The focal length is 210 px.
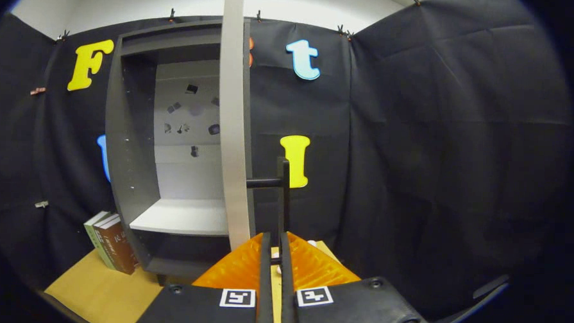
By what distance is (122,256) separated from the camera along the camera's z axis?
0.33m

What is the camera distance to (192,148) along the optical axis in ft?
1.42

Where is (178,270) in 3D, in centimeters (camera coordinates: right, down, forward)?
(-20.8, 25.5, 32.5)

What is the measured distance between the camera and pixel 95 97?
1.662ft

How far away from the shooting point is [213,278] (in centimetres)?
7.6

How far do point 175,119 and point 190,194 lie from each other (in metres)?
0.20

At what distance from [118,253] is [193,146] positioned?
0.36m

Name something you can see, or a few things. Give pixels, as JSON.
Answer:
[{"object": "white shelf", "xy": [181, 217]}, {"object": "grey cabinet", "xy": [133, 148]}, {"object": "cabinet door", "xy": [235, 97]}, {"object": "tan worktop", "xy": [97, 293]}]

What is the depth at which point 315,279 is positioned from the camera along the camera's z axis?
0.08 meters

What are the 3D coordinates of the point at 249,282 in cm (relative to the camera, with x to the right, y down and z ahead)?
(-1.5, 6.0, 7.6)

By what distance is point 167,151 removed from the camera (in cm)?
41.7

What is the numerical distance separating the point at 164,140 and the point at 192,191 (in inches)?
5.79

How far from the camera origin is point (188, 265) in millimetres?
348

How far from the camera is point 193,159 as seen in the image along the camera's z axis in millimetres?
436
